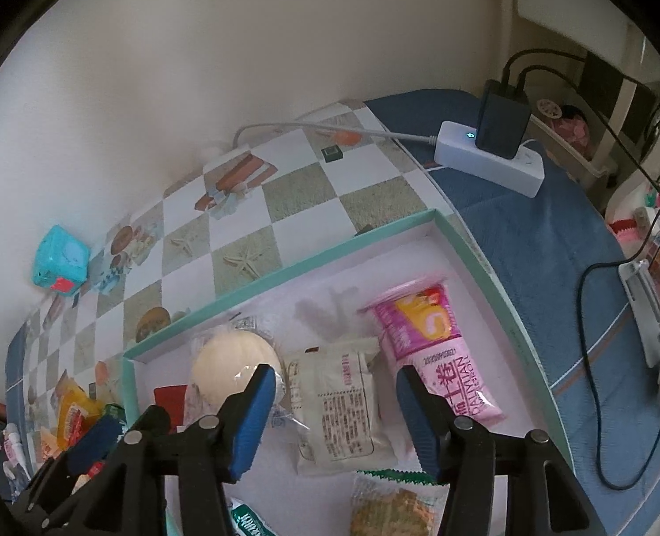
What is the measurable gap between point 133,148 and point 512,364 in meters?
0.45

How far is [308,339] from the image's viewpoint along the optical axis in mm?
186

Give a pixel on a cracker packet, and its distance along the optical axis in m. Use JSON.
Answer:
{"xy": [390, 517], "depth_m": 0.098}

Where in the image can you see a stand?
(644, 322)

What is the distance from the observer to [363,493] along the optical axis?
12.1cm

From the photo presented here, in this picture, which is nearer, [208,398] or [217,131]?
[208,398]

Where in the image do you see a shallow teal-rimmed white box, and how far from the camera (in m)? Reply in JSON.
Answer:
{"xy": [284, 270], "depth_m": 0.185}

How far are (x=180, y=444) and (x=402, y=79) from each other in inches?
17.59

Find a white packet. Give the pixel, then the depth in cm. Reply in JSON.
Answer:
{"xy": [342, 411], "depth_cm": 14.1}

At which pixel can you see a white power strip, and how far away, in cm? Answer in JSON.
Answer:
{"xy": [490, 157], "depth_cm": 21.0}

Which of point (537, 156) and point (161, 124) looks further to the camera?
point (161, 124)

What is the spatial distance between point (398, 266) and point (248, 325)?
0.12m

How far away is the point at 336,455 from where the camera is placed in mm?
134

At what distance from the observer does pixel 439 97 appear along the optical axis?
1.054 feet

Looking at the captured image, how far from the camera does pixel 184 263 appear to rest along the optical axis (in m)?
0.25

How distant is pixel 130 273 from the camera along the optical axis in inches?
10.51

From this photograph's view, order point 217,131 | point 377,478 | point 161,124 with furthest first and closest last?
point 217,131, point 161,124, point 377,478

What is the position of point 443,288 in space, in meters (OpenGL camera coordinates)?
(0.070, -0.012, -0.158)

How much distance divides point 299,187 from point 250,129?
5.28 inches

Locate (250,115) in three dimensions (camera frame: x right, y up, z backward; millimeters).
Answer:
(-102, 200, -303)

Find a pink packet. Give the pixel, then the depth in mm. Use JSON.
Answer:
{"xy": [435, 354], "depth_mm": 131}

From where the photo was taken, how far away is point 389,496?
0.11m

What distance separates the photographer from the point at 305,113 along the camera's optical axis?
327 mm
